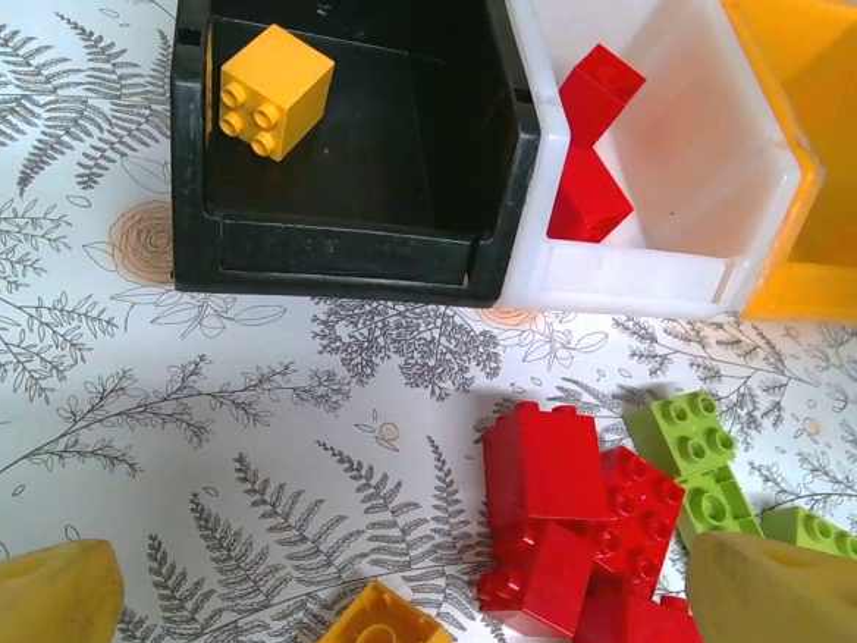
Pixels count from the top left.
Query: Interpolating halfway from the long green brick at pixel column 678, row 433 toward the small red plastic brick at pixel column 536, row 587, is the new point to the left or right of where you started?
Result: Left
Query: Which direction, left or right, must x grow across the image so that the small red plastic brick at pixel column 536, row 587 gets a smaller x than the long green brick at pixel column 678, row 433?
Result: Right
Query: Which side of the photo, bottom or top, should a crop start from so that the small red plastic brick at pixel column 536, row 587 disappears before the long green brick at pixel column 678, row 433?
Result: Bottom
